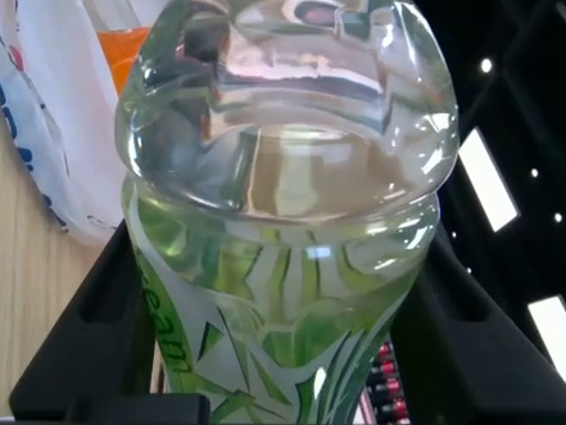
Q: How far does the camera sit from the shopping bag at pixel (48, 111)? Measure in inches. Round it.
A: about 9 inches
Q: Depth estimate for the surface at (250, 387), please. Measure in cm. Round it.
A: about 9 centimetres
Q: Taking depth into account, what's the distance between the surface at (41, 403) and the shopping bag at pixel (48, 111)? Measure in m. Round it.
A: about 0.20 metres
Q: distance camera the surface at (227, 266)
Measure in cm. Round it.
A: about 8 centimetres
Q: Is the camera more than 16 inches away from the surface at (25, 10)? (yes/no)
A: no
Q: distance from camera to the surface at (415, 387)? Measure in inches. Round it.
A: about 4 inches
